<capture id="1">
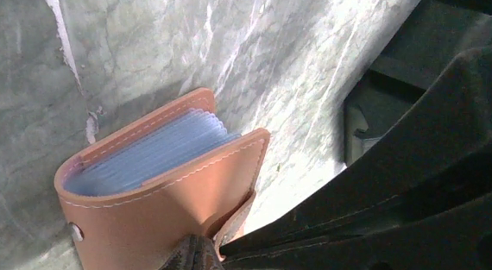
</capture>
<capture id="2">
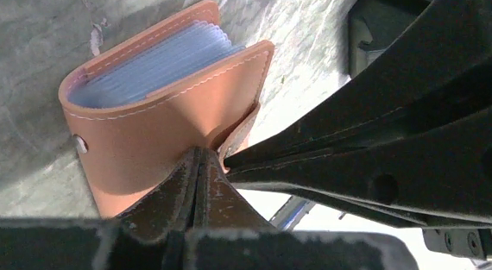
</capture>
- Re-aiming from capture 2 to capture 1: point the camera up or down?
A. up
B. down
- A.
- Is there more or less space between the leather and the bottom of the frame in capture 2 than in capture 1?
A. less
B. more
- B.
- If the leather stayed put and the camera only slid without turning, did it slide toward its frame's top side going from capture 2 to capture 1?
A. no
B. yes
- B.
